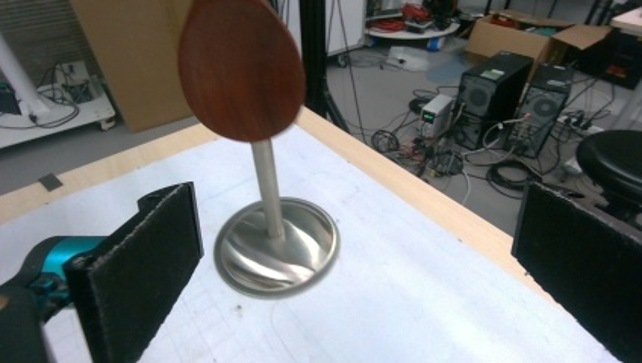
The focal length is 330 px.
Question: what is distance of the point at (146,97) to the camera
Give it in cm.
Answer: It's roughly 174.3 cm from the lens.

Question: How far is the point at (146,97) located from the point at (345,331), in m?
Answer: ~1.822 m

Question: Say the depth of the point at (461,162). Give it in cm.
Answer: About 150.8 cm.

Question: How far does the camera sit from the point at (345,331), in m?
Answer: 0.307 m, roughly.

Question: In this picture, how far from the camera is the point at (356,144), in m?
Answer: I'd estimate 0.563 m.

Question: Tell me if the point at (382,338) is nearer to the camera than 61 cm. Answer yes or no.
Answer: yes

